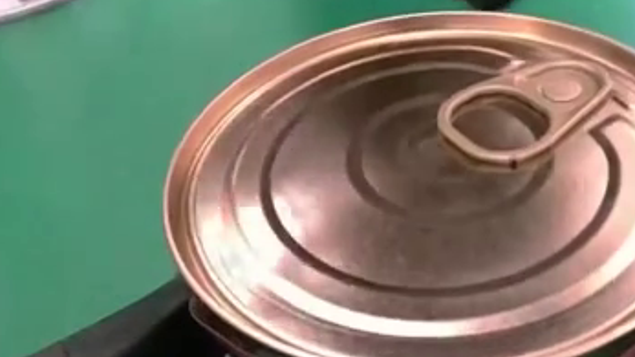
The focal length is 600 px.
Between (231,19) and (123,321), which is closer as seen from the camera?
(123,321)

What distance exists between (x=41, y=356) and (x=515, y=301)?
58mm

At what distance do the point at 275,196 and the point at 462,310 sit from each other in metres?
0.04

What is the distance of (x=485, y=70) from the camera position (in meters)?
0.11

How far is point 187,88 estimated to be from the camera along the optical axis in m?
0.20

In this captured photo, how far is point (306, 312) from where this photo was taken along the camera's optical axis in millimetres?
78

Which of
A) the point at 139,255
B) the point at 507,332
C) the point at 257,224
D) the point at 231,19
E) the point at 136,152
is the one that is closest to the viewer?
the point at 507,332

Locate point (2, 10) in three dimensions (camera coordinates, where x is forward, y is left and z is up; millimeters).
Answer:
(270, 133, 72)

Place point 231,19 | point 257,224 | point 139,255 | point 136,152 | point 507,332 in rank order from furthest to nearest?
point 231,19, point 136,152, point 139,255, point 257,224, point 507,332

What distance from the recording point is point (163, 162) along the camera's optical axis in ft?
0.57

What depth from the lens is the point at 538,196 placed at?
0.08 metres

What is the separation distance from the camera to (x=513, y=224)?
82 millimetres

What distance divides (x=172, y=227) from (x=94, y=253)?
6.8 cm

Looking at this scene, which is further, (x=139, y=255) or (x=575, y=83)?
(x=139, y=255)

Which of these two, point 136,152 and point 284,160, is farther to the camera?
point 136,152

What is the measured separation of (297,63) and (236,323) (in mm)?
57

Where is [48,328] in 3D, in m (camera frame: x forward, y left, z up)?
(0.137, 0.058, -0.033)

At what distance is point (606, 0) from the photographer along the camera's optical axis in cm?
20.3

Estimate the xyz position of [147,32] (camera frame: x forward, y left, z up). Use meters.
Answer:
(0.241, 0.065, 0.057)

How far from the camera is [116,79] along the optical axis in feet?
0.71

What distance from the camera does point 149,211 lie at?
16.0 cm

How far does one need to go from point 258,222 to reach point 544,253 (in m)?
0.04

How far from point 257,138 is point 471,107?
37 millimetres
